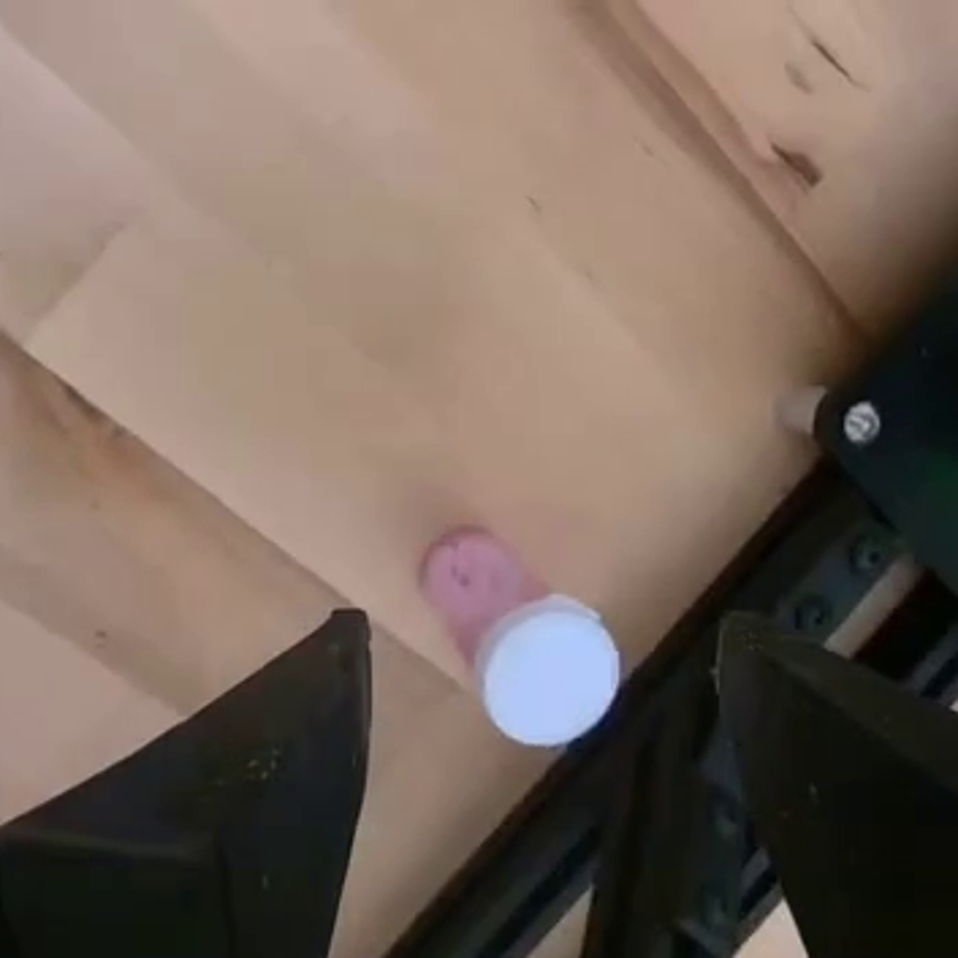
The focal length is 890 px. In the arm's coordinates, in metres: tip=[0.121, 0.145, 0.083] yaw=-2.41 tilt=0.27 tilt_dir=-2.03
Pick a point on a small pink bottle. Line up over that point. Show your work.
Small pink bottle: pixel (516, 644)
Going straight down, the gripper lands at: (409, 457)
Gap right in the picture ~ 0.008 m
Gap up in the picture ~ -0.019 m
Picture right, in the arm's axes = (cos(yaw), sin(yaw)) = (cos(-2.41), sin(-2.41)) = (-0.744, -0.668)
Picture up, in the arm's axes = (-sin(yaw), cos(yaw)) = (0.668, -0.744)
Move = gap right * picture right + gap up * picture up = 0.008 * (-0.744, -0.668) + (-0.019) * (0.668, -0.744) = (-0.019, 0.009) m
New position = tip + move = (0.121, 0.145) + (-0.019, 0.009) = (0.102, 0.154) m
Distance to move = sqrt((-0.019)**2 + 0.009**2) = 0.021 m
Lined up before moving (within 0.02 m)? 0.021 >= 0.02, so no
